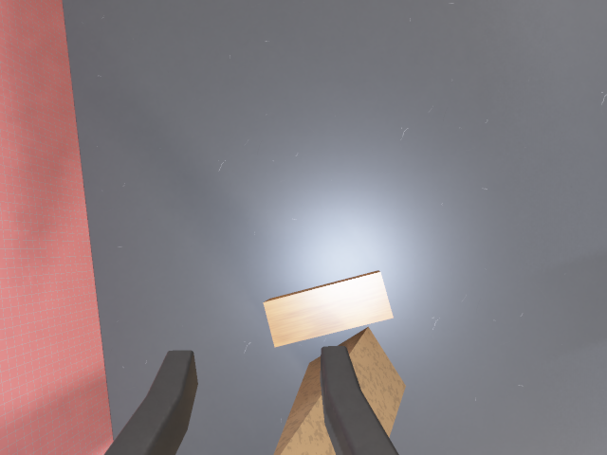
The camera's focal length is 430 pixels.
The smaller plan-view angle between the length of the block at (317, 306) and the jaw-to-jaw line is 14°.
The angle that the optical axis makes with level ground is 83°.
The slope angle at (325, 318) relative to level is 0°.
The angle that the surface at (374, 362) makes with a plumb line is 18°.
